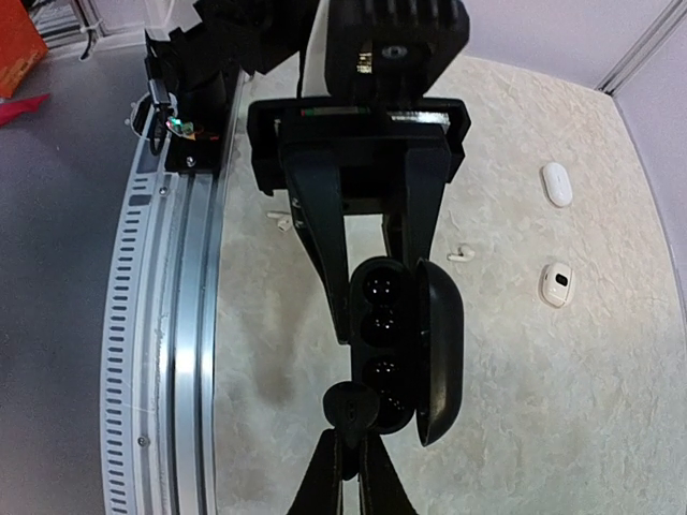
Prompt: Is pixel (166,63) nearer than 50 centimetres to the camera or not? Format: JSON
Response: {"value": true}

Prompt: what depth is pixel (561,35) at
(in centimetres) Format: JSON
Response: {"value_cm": 51.1}

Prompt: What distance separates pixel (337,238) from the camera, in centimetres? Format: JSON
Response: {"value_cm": 14.0}

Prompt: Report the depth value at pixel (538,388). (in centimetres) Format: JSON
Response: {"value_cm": 36.5}

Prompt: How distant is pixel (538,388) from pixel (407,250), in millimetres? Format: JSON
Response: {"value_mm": 339}

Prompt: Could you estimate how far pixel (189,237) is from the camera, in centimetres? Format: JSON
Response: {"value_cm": 37.3}

